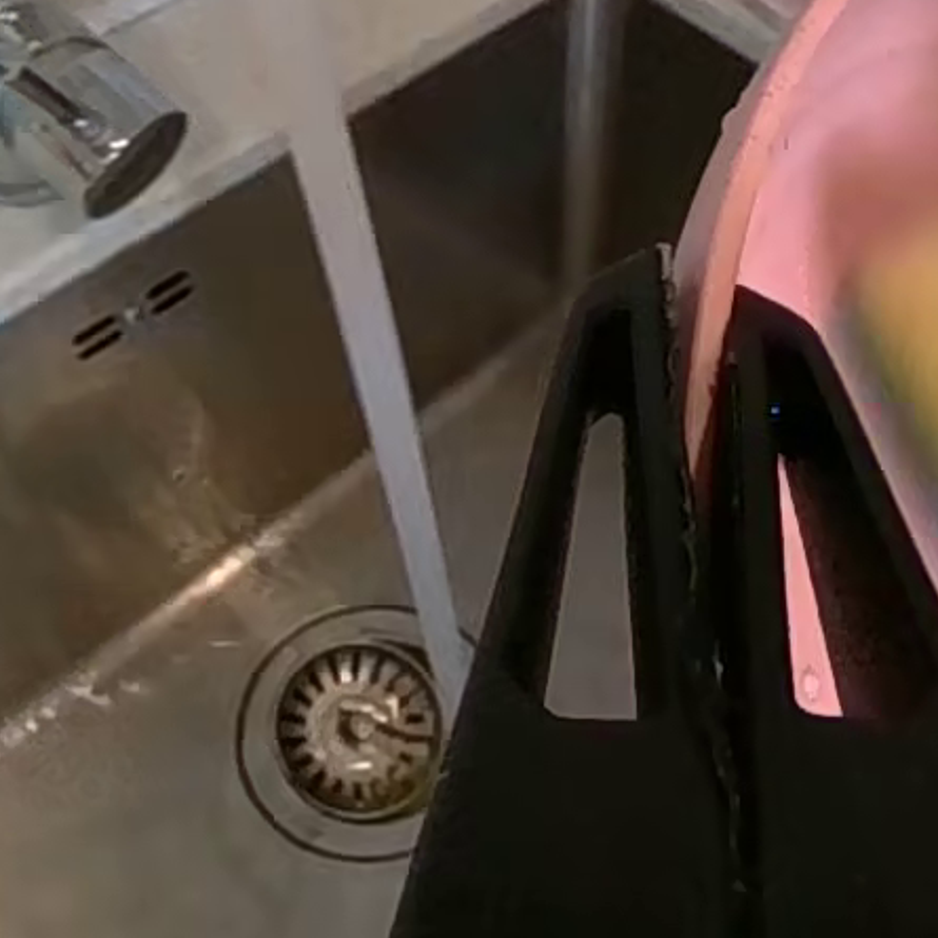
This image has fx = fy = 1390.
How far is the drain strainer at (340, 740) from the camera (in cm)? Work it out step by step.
Actual size ~ 11.4 cm
Edges: (340, 612), (340, 856)
Apparent size = 856 - 612 = 244 px
Depth = focal length * actual size / apparent size = 1390 * 11.4 / 244 = 64.9 cm
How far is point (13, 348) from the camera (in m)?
0.492
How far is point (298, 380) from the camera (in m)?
0.628
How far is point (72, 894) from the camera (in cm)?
57.9
